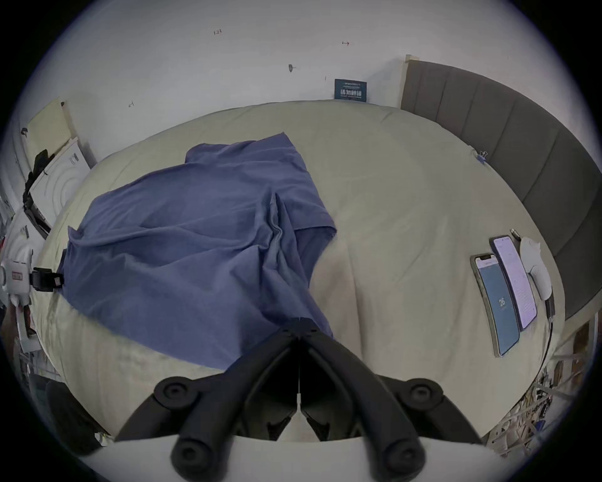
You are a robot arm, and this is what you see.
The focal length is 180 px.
point column 229, row 227 observed depth	19.2 cm.
point column 203, row 299 camera depth	14.8 cm.
distance from camera to point column 382, row 189	23.4 cm.
depth to point column 418, row 229	19.2 cm.
distance from point column 363, row 249 to point column 397, row 126	47.5 cm.
point column 363, row 249 camera range	18.1 cm.
d(point column 203, row 299, point column 418, row 229)	25.5 cm.
more distant: point column 445, row 146 or point column 397, row 126	Point column 397, row 126.
